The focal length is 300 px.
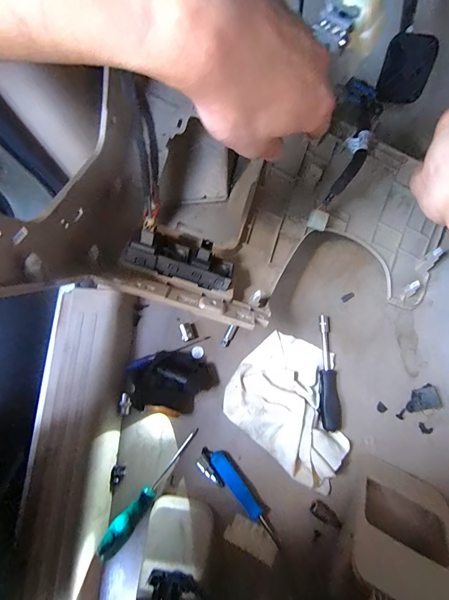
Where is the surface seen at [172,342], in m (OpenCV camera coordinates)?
(-0.076, 0.065, 0.463)

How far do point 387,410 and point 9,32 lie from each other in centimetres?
50.8

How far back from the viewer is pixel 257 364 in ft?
1.452

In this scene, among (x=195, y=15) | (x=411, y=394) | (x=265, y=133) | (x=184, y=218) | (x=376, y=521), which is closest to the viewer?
(x=195, y=15)

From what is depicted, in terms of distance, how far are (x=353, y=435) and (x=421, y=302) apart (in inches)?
8.87

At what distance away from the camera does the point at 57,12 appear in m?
0.128

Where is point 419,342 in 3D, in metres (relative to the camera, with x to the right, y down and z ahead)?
(0.298, 0.064, 0.441)

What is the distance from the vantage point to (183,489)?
0.416 m

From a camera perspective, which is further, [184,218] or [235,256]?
[184,218]

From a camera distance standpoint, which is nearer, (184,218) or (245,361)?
(245,361)

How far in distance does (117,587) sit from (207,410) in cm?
26.5

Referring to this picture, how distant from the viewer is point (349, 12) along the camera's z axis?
0.144 meters

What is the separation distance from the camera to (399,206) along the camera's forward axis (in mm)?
436

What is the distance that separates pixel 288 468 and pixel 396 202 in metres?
0.406

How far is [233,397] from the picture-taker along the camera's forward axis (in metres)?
0.414

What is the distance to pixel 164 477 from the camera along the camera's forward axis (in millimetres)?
419

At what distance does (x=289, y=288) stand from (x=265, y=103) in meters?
0.315

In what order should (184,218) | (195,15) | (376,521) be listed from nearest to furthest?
(195,15), (376,521), (184,218)

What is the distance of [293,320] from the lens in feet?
1.501

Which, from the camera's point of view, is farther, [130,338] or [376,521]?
[130,338]

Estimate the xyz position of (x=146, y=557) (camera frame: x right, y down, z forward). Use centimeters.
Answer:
(-9.3, 31.3, 35.7)

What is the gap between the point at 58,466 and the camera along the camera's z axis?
405 millimetres

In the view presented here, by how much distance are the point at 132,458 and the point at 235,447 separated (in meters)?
0.149
